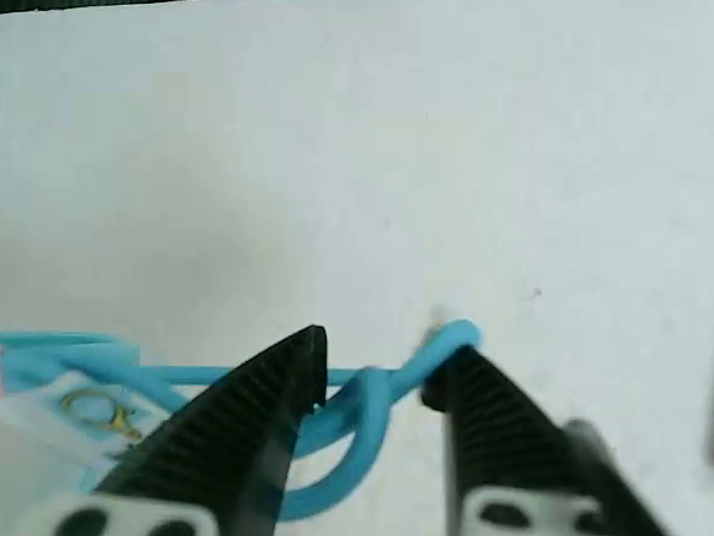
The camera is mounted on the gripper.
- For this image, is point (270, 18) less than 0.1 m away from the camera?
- Nope
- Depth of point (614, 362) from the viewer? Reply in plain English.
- About 0.273 m from the camera.
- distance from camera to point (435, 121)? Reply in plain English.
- Maybe 0.316 m.
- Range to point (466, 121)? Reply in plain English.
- Roughly 0.313 m.
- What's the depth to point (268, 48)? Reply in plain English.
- Looks like 0.345 m.
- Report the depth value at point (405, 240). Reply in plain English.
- 0.303 m or so.
